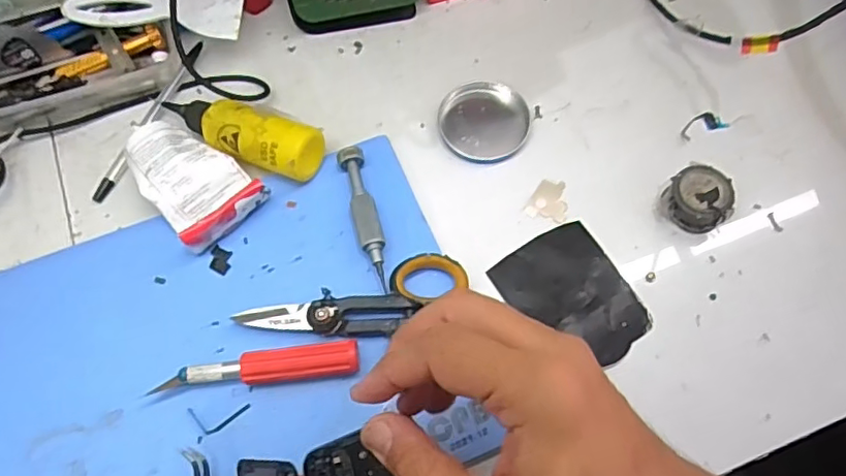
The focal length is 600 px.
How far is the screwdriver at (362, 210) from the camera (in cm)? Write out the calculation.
Edges: (348, 146), (384, 292)
True size parallel to the image plane ≈ 9.7 cm
Size in the image = √((384 − 348)² + (292 − 146)²) = 150 px
Depth = focal length × true size ÷ size in the image = 600 × 9.7 ÷ 150 = 38.8 cm
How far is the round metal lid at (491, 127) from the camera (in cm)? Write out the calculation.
Edges: (436, 119), (533, 119)
True size parallel to the image plane ≈ 6.9 cm
Size in the image = 533 − 436 = 97 px
Depth = focal length × true size ÷ size in the image = 600 × 6.9 ÷ 97 = 42.7 cm
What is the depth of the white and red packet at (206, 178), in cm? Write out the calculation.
Edges: (135, 127), (226, 234)
True size parallel to the image plane ≈ 9.2 cm
Size in the image = √((226 − 135)² + (234 − 127)²) = 140 px
Depth = focal length × true size ÷ size in the image = 600 × 9.2 ÷ 140 = 39.4 cm
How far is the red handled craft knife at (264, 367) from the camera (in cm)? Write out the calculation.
Edges: (147, 392), (358, 368)
True size parallel to the image plane ≈ 12.4 cm
Size in the image = √((358 − 147)² + (392 − 368)²) = 212 px
Depth = focal length × true size ÷ size in the image = 600 × 12.4 ÷ 212 = 35.1 cm
